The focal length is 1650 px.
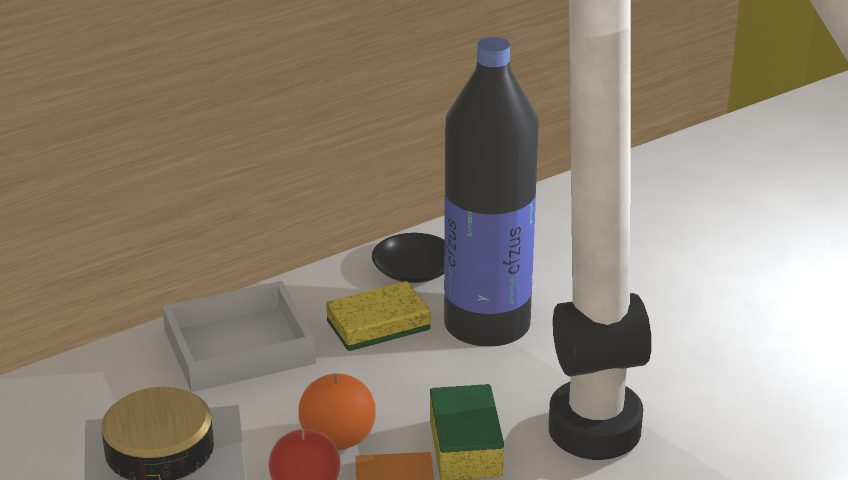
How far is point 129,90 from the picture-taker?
391.7 cm

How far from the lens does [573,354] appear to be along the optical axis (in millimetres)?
1434

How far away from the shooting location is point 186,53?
4.08 meters

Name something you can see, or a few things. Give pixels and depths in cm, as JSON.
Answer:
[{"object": "bowl", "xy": [410, 257], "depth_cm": 176.7}, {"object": "bottle", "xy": [490, 203], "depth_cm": 154.9}]

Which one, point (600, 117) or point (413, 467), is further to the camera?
point (413, 467)

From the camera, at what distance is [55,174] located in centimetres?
358.9

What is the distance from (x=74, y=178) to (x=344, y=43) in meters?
0.86

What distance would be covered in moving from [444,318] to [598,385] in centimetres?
24.8

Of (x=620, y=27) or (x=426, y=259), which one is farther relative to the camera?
(x=426, y=259)

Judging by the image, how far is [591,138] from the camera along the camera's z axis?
4.503ft

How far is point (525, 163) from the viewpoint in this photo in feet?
5.05

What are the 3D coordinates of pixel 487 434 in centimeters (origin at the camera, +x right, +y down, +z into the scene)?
(5.6, 17.3, 146.4)

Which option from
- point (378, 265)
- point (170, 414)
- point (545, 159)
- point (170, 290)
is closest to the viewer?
point (170, 414)

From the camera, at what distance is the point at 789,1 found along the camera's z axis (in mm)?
2994

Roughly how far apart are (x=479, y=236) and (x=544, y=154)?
6.912ft

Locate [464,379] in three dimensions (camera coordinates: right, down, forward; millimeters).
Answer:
(39, 135, 1595)

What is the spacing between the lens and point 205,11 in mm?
4286

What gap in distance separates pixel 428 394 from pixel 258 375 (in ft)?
0.55
